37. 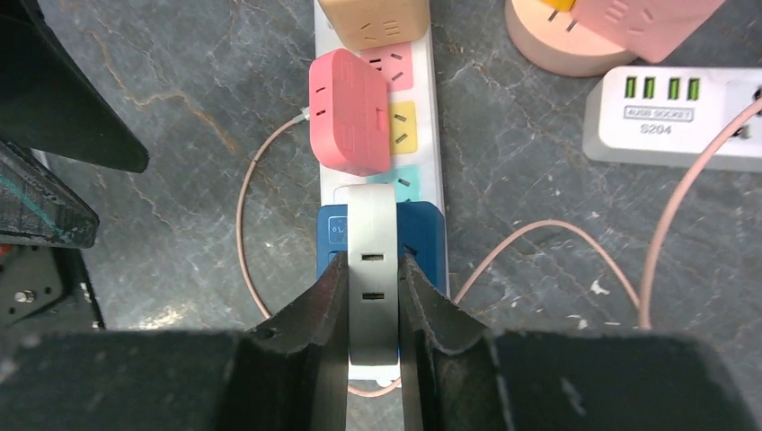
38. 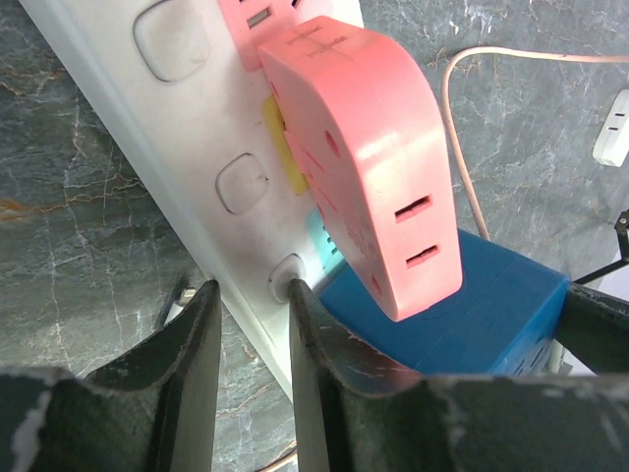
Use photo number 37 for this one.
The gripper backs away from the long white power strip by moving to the left.
